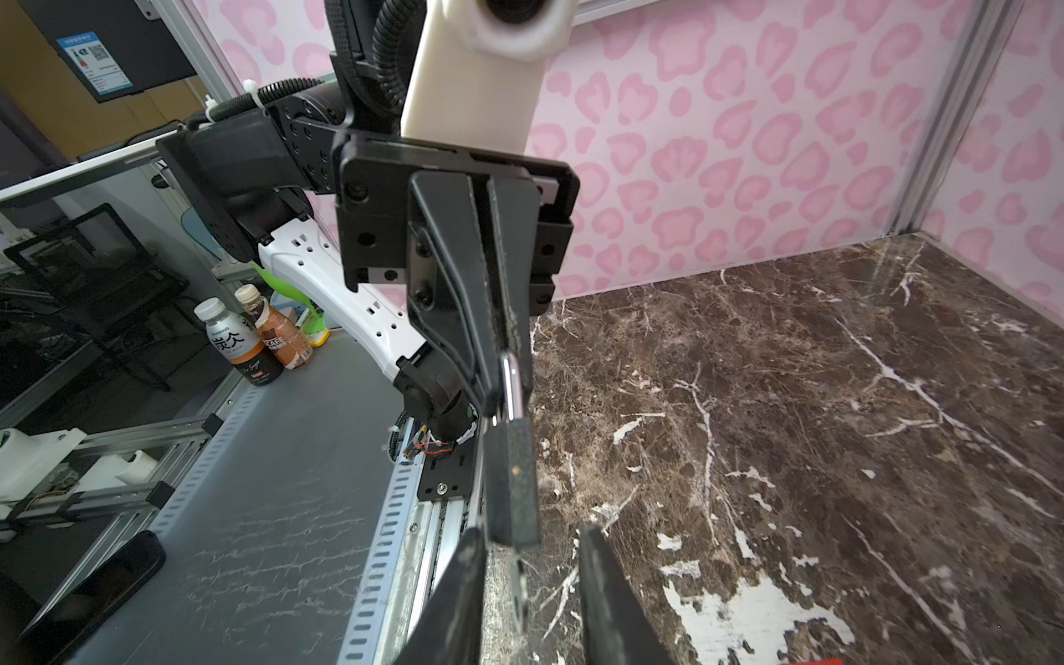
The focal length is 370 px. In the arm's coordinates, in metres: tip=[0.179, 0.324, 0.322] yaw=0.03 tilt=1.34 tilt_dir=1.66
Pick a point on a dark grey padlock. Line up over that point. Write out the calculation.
Dark grey padlock: pixel (511, 478)
Spot straight below the gripper: (525, 546)
Offset right in the picture ≈ 0.000 m
Offset up in the picture ≈ 0.009 m
Picture right, in the arm's axes = (cos(yaw), sin(yaw)) = (cos(0.03), sin(0.03)) = (1.000, 0.030)
Picture up, in the arm's axes = (-sin(yaw), cos(yaw)) = (-0.030, 1.000)
Move = offset right × picture right + offset up × picture up = 0.000 × (1.000, 0.030) + 0.009 × (-0.030, 1.000) = (0.000, 0.009) m
New position = tip + move = (0.179, 0.324) + (0.000, 0.009) = (0.179, 0.333) m
Distance to move = √(0.000² + 0.009²) = 0.009 m
Lined up to begin with (within 0.02 m)? 0.009 < 0.02, so yes
